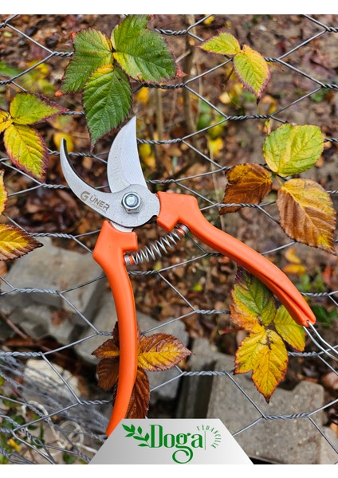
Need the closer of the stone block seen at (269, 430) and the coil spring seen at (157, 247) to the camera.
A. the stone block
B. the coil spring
B. the coil spring
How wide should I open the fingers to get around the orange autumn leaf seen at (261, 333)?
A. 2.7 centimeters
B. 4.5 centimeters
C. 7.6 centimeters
B. 4.5 centimeters
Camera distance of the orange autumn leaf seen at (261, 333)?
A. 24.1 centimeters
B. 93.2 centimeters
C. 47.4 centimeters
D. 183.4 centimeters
C. 47.4 centimeters
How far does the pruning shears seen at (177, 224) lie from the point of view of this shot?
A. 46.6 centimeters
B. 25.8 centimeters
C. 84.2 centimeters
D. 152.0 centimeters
A. 46.6 centimeters
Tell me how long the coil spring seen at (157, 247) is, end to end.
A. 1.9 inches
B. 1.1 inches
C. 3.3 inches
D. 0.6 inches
A. 1.9 inches
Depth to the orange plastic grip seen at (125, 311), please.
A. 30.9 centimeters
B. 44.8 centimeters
B. 44.8 centimeters
